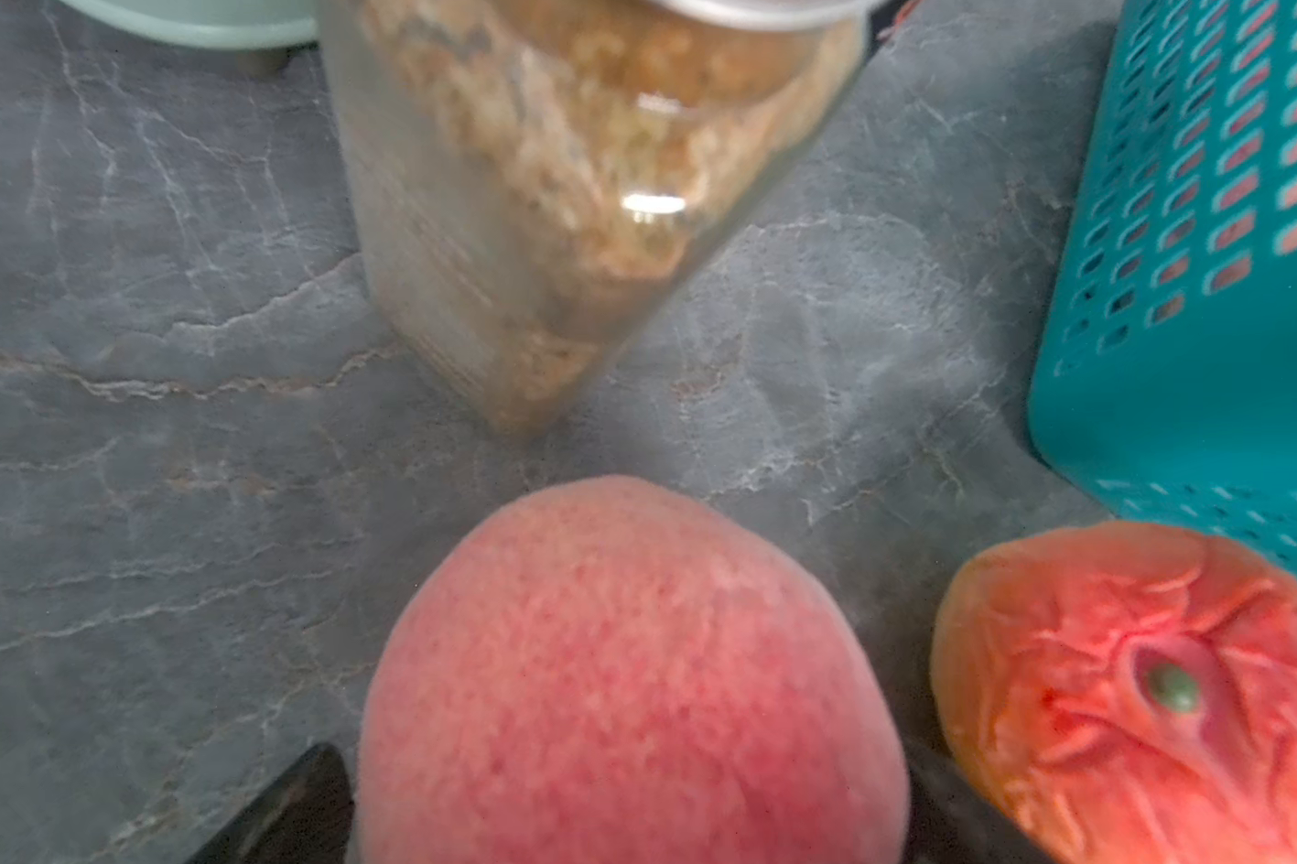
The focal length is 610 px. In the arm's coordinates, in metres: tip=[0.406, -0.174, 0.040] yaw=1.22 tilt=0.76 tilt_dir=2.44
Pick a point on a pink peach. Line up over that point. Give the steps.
Pink peach: at (624, 721)
Spot straight below the gripper: (611, 768)
Error right in the picture ≈ -0.009 m, ignoring height (the point only appears right of the landing spot because of the viewpoint)
Error up in the picture ≈ 0.014 m
Picture right, in the arm's axes = (cos(yaw), sin(yaw)) = (cos(1.22), sin(1.22)) = (0.344, 0.939)
Picture up, in the arm's axes = (-sin(yaw), cos(yaw)) = (-0.939, 0.344)
Move = error right × picture right + error up × picture up = -0.009 × (0.344, 0.939) + 0.014 × (-0.939, 0.344) = (-0.016, -0.004) m
Target = tip + move = (0.406, -0.174) + (-0.016, -0.004) = (0.390, -0.178) m
Distance to move = √((-0.016)² + (-0.004)²) = 0.016 m
Lined up before moving (within 0.02 m)? 0.016 < 0.02, so yes
